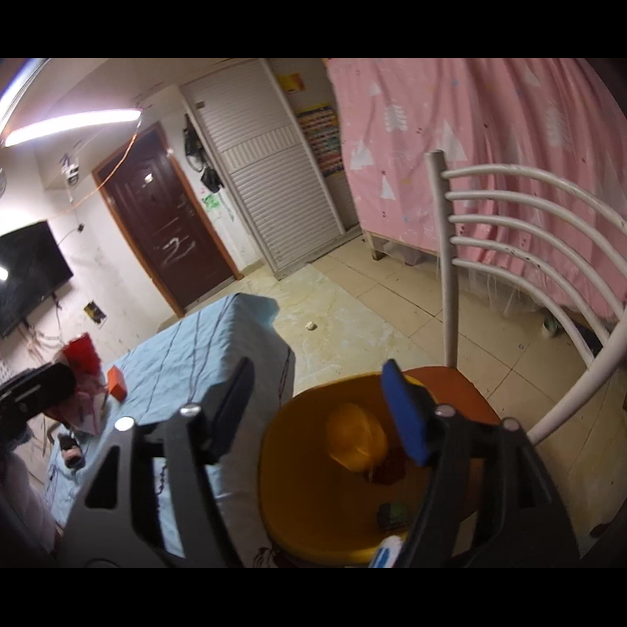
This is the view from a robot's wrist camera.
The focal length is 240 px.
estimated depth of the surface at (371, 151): 1.16 meters
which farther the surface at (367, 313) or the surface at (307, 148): the surface at (307, 148)
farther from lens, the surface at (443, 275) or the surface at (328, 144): the surface at (328, 144)
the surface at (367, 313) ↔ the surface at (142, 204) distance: 2.42 meters
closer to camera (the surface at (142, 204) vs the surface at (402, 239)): the surface at (402, 239)
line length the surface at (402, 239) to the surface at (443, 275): 1.03 meters
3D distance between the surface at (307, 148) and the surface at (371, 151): 0.81 meters
